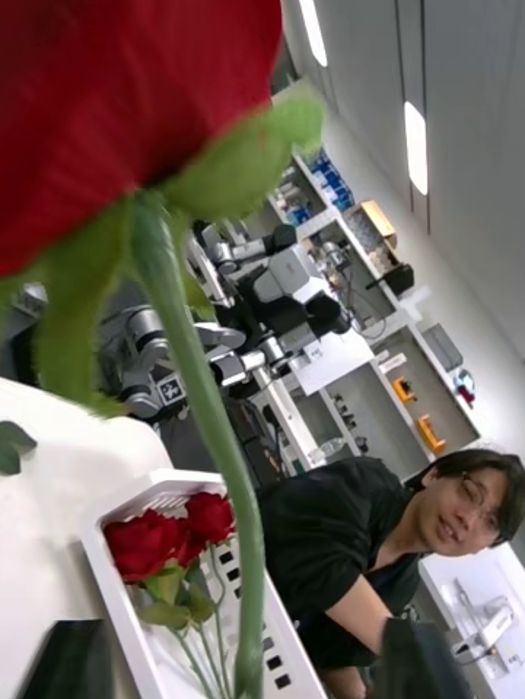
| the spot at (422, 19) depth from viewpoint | 428 cm. |
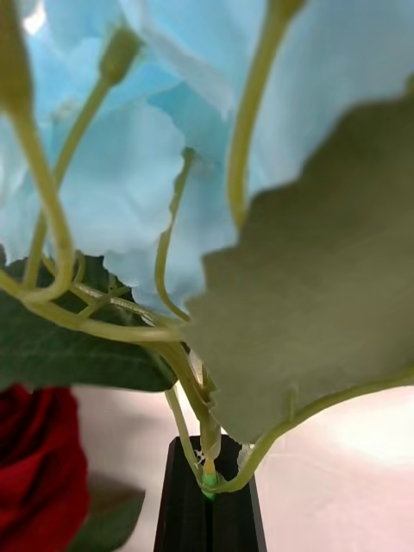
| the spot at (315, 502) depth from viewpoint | 13 cm. |
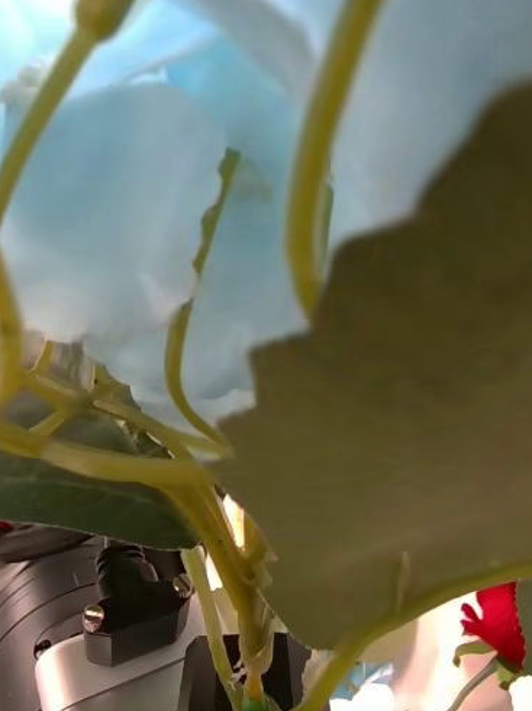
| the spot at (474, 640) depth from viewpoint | 43 cm. |
